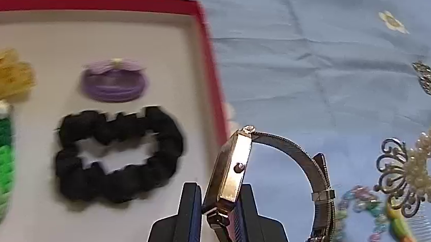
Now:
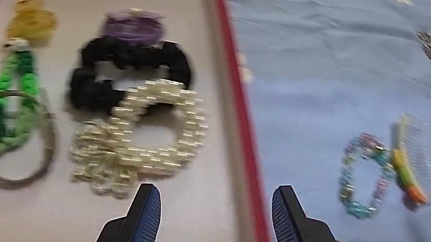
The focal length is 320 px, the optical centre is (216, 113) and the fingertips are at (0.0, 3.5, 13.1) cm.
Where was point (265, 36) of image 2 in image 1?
[254, 83]
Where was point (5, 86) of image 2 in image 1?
out of view
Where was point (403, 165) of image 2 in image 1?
[396, 215]
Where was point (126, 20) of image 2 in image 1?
[106, 72]
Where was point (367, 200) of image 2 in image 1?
out of view
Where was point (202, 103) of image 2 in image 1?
[189, 172]
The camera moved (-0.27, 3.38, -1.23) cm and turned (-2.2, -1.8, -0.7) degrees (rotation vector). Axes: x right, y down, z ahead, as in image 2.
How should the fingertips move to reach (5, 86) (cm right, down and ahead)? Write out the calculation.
Match in image 1: out of view, so can't triangulate
Depth by eye ~ 18.7 cm
Right of the camera ~ -14.6 cm
Down from the camera ~ -1.9 cm
From the fingertips = (right, down, depth) - fingertips = (-14.6, -1.9, 18.7) - (0.0, 3.5, 13.1) = (-14.6, -5.4, 5.6) cm
Would closing now pinch that exact spot? no
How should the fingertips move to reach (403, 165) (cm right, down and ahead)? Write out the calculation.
Match in image 1: (396, 215)
Lens distortion: too large to triangulate
Depth by eye ~ 23.3 cm
Right of the camera ~ 15.8 cm
Down from the camera ~ 4.5 cm
From the fingertips = (right, down, depth) - fingertips = (15.8, 4.5, 23.3) - (0.0, 3.5, 13.1) = (15.8, 1.0, 10.2) cm
Would closing now pinch that exact spot? no
